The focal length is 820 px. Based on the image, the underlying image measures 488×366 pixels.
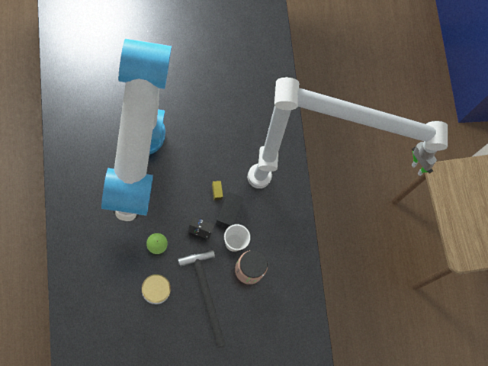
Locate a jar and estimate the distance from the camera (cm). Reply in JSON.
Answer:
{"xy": [251, 267], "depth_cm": 243.1}

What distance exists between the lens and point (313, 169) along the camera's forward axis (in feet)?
11.769

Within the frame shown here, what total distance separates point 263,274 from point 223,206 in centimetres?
24.7

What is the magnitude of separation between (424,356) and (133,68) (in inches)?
79.44

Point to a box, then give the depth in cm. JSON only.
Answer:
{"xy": [200, 228], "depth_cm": 245.7}

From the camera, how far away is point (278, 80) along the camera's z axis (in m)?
1.975

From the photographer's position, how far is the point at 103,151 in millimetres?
2578

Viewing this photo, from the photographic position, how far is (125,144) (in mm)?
2042

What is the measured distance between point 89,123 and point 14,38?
1187 millimetres

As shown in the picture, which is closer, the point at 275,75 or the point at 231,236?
the point at 231,236

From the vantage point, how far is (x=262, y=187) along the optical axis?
8.558 feet

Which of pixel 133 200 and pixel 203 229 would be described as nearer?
pixel 133 200

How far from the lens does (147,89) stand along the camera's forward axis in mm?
2009

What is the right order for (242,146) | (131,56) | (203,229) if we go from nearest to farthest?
(131,56)
(203,229)
(242,146)

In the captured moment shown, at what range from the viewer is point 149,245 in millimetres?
2463

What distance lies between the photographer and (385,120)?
2067mm

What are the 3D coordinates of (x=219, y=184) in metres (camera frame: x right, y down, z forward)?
(-0.075, 0.004, 2.565)

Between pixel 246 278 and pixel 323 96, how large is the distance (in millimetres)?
688

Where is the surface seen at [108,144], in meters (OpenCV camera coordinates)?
(-0.425, -0.121, 2.587)
